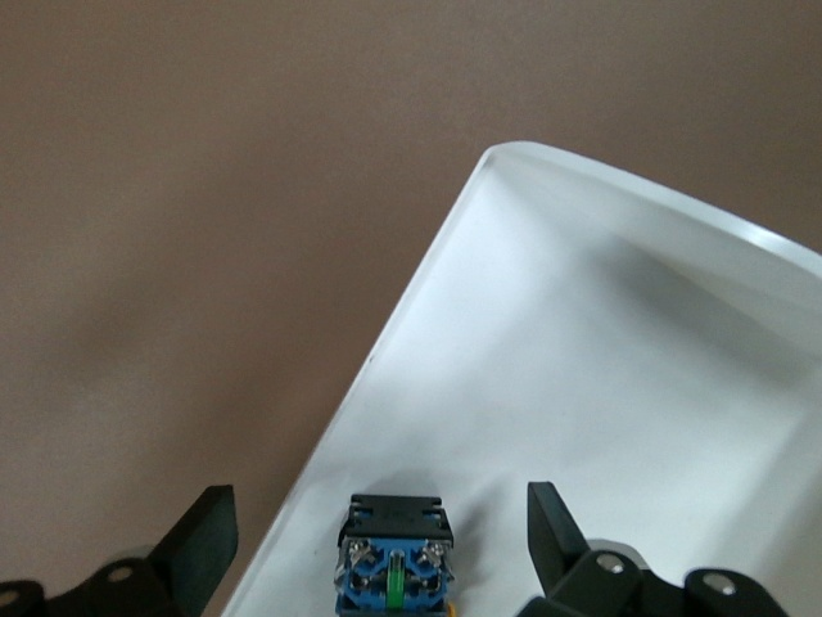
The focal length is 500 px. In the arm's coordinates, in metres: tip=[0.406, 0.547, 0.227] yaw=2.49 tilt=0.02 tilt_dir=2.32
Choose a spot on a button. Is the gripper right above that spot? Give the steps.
Button: pixel (394, 568)
Going straight down, the gripper lands at: (381, 491)
Gap right in the picture: about 0.004 m
Gap up in the picture: about -0.015 m
Picture right, in the arm's axes = (cos(yaw), sin(yaw)) = (cos(2.49), sin(2.49)) = (-0.795, 0.606)
Picture up, in the arm's axes = (-sin(yaw), cos(yaw)) = (-0.606, -0.795)
Move = gap right * picture right + gap up * picture up = 0.004 * (-0.795, 0.606) + (-0.015) * (-0.606, -0.795) = (0.006, 0.014) m
Target = tip + move = (0.406, 0.547) + (0.006, 0.014) = (0.412, 0.561) m
Length of the move = sqrt(0.006^2 + 0.014^2) = 0.015 m
Lined up (within 0.02 m)? 0.015 < 0.02, so yes
